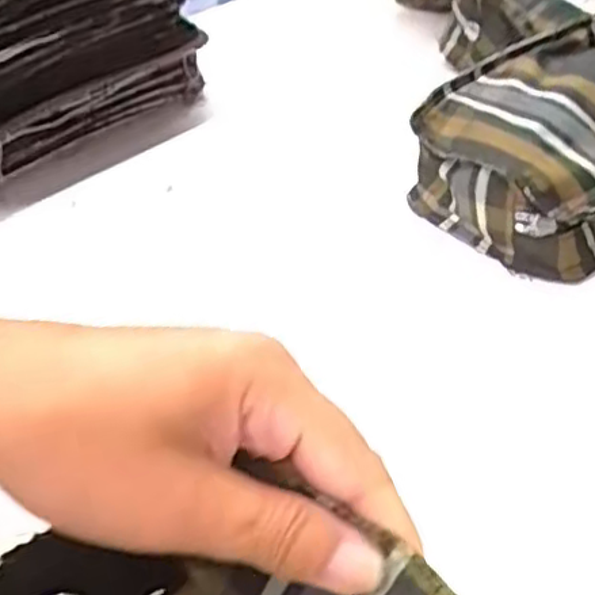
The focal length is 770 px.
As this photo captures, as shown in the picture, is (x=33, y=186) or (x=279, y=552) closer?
(x=279, y=552)

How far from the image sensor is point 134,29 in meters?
0.530

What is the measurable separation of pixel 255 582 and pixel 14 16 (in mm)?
365

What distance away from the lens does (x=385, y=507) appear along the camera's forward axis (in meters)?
0.223

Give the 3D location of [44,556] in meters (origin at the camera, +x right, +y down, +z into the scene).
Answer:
(-0.079, 0.081, 0.245)

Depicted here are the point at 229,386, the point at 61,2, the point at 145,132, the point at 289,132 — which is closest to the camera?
the point at 229,386

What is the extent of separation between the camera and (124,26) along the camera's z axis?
0.524m

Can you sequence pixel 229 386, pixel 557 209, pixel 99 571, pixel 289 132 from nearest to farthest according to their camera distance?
1. pixel 229 386
2. pixel 99 571
3. pixel 557 209
4. pixel 289 132

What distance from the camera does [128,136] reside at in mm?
545

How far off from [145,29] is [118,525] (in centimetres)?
41.0

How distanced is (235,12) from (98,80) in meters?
0.301

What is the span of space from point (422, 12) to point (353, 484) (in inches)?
23.27

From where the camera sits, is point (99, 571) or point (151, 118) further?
point (151, 118)

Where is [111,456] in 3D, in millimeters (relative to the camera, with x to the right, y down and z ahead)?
(-47, 40, 199)

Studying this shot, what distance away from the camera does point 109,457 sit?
19.9 centimetres

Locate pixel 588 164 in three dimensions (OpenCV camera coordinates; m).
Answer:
(0.156, -0.071, 0.405)

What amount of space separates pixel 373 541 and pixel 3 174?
37.9 cm

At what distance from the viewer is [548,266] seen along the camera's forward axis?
412 mm

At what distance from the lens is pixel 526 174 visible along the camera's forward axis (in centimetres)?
38.8

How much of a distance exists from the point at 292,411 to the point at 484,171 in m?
0.233

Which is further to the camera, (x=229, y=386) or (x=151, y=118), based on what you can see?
(x=151, y=118)

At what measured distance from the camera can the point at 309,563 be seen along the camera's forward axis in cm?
22.2

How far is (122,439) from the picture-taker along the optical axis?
0.649 ft
